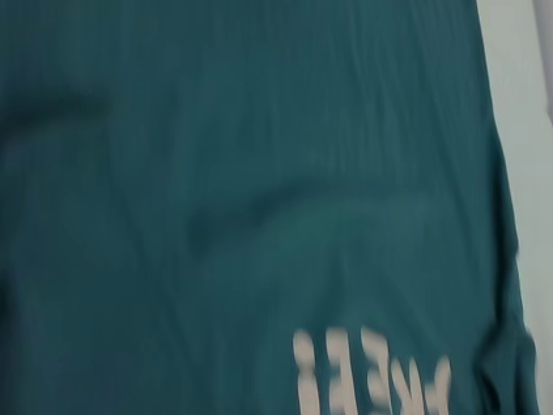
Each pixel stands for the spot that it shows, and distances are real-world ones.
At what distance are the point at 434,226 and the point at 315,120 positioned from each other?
0.15m

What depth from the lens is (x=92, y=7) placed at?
0.27 meters

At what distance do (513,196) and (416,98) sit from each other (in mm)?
222

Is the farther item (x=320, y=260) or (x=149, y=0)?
(x=320, y=260)

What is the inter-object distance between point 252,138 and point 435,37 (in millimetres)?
291

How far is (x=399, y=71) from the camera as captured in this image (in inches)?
19.90

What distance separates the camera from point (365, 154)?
43.6 centimetres

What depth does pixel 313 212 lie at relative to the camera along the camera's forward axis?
368mm

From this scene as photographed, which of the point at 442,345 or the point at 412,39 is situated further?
the point at 412,39

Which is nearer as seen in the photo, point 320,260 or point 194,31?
point 194,31

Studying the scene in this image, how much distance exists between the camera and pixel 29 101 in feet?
0.78

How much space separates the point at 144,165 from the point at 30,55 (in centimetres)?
5.2

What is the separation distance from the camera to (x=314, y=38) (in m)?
0.41

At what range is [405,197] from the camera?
471mm

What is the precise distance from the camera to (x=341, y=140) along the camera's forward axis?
414mm

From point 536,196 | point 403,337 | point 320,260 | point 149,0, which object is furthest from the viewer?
point 536,196

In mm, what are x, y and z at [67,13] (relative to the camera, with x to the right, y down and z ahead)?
(-66, -61, 259)

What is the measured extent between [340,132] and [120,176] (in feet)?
0.57

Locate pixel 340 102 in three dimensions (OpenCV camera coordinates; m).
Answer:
(0.034, -0.055, 0.422)

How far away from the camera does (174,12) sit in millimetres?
312

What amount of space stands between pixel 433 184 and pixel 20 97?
13.02 inches

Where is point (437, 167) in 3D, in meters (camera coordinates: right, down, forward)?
(0.106, -0.026, 0.527)

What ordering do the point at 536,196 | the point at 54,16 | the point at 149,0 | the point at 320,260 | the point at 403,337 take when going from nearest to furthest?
the point at 54,16 < the point at 149,0 < the point at 320,260 < the point at 403,337 < the point at 536,196
